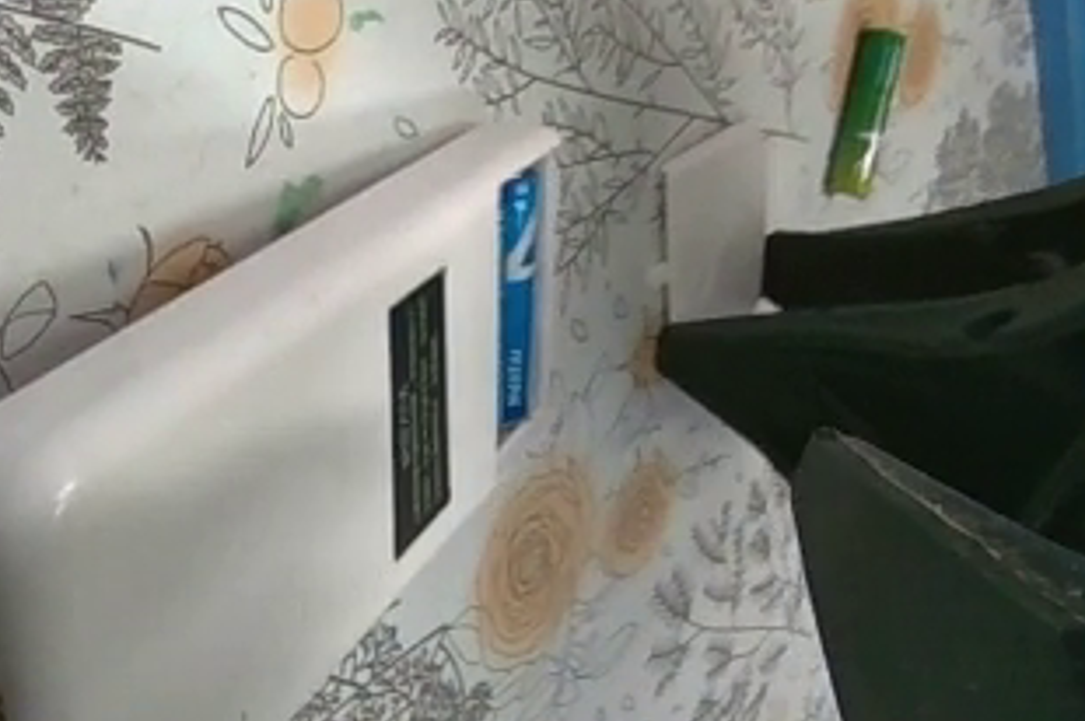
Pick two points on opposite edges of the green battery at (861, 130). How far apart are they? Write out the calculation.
Real span ≈ 4.3 cm
Endpoints: (846, 195), (886, 28)
Span in pixels = √((886 - 846)² + (195 - 28)²) = 172 px
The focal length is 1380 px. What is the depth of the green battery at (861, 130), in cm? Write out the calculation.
Depth = focal length × real span / span in pixels = 1380 × 4.3 / 172 = 34.5 cm
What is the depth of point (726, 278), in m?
0.316
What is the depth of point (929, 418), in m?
0.248
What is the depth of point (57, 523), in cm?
11.9
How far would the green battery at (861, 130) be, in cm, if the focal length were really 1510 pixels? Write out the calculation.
Depth = focal length × real span / span in pixels = 1510 × 4.3 / 172 = 37.8 cm
